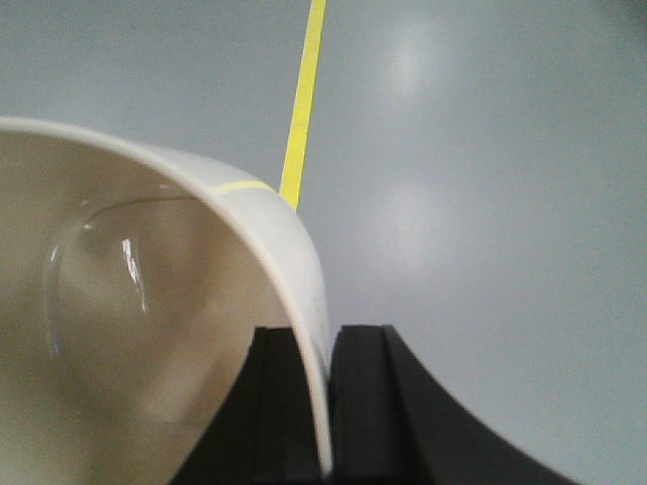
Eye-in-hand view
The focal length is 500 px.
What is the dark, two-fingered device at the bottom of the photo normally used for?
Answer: It is normally used for grasping and holding objects.
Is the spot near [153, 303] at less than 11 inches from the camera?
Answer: Yes.
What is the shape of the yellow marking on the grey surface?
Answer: A straight, narrow strip
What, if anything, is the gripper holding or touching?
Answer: The gripper is holding the rim of a pale, rounded, hollow container.
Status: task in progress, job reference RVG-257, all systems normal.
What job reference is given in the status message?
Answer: The job reference is RVG-257.
